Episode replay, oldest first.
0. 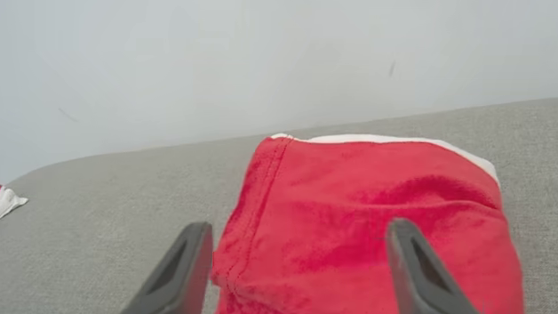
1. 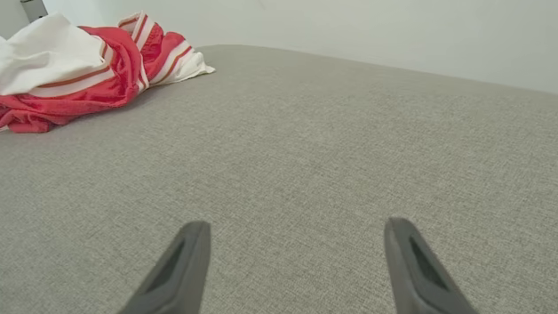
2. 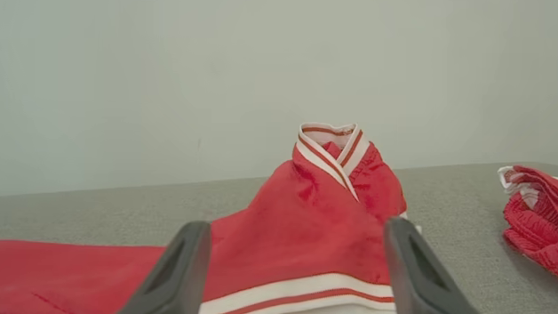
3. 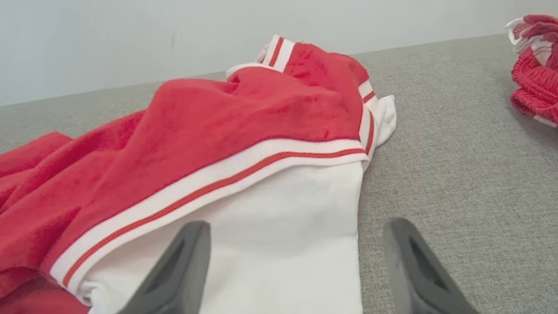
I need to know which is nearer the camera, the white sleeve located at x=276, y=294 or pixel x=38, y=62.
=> white sleeve located at x=276, y=294
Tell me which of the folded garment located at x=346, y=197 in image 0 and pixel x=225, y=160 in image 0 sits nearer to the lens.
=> folded garment located at x=346, y=197 in image 0
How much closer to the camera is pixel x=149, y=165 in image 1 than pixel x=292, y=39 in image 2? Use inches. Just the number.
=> 11.3
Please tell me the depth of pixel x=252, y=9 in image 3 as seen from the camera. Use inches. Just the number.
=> 23.9
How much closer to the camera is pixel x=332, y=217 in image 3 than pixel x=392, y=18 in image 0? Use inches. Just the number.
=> 13.7
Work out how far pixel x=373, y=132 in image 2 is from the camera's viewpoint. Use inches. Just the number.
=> 25.7
